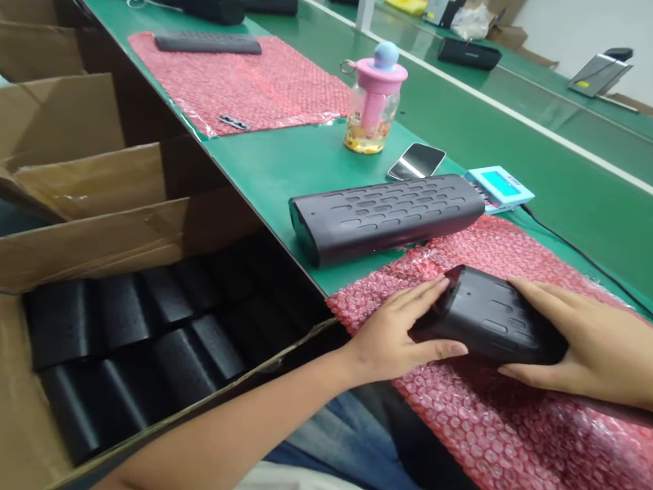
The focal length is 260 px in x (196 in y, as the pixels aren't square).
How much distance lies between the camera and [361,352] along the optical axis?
227 mm

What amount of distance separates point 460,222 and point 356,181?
20.1 centimetres

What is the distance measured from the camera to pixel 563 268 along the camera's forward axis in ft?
1.100

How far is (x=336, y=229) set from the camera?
9.82 inches

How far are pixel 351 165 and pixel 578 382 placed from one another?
44.7 centimetres

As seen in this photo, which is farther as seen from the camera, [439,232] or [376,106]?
[376,106]

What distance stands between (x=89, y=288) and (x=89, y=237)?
0.236 m

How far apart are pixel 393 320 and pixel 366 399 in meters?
0.191

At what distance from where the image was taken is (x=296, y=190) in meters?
0.406

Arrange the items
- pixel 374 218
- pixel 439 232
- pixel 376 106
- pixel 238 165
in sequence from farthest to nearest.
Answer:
pixel 238 165 > pixel 376 106 > pixel 439 232 > pixel 374 218

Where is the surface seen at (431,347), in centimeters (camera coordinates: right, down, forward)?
(8.8, 11.4, 21.0)

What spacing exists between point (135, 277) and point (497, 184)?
92.4cm

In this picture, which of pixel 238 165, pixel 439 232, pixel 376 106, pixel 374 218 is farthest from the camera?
pixel 238 165

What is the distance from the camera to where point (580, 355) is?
0.524ft

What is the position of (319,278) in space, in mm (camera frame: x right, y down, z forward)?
(-6, 53, 321)

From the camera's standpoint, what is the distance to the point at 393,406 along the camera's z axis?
30.8 centimetres

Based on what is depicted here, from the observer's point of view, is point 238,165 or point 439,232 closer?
point 439,232

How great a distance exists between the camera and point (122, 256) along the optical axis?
2.526 ft

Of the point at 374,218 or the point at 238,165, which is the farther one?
the point at 238,165

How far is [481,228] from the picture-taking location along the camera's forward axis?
367mm

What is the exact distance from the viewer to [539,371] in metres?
0.174

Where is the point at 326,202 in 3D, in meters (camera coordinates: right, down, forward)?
(0.001, -0.057, 0.265)

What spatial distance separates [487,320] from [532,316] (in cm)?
4.6
